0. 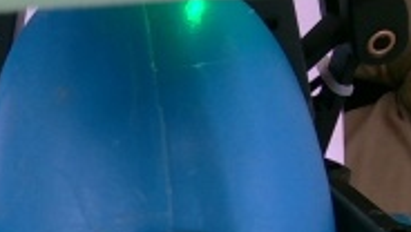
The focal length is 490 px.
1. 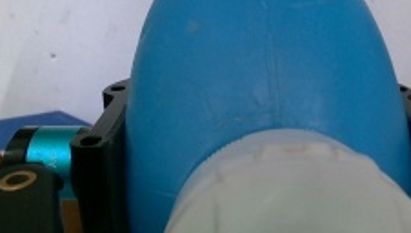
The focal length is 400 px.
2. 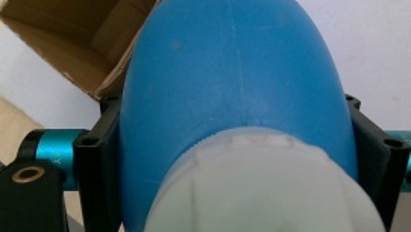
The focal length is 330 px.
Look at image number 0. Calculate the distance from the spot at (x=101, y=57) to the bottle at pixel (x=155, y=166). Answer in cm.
1.9 centimetres
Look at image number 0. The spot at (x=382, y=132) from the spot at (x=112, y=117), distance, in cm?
43.0 centimetres
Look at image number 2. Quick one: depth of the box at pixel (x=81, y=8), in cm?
33.2 centimetres
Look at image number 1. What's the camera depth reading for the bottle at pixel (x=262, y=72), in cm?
7.9 centimetres
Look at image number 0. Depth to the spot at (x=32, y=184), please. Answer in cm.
7.0 centimetres
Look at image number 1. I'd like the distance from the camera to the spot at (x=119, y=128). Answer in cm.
8.8 centimetres
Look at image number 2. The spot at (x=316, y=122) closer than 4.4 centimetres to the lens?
no
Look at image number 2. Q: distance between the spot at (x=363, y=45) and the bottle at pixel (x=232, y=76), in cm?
33.7 centimetres
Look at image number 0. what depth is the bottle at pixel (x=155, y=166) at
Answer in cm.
7.1 centimetres
